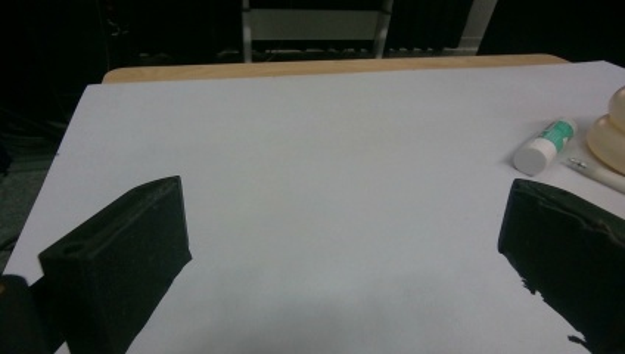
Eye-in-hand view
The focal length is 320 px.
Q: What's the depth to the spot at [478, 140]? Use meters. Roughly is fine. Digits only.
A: 0.32
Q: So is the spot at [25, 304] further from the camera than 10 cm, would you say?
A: No
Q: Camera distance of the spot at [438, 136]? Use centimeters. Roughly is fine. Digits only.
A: 31
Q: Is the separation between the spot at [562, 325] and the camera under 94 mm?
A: No
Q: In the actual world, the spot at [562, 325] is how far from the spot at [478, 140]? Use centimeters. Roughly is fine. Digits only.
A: 19
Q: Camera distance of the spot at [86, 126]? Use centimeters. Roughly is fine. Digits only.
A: 28
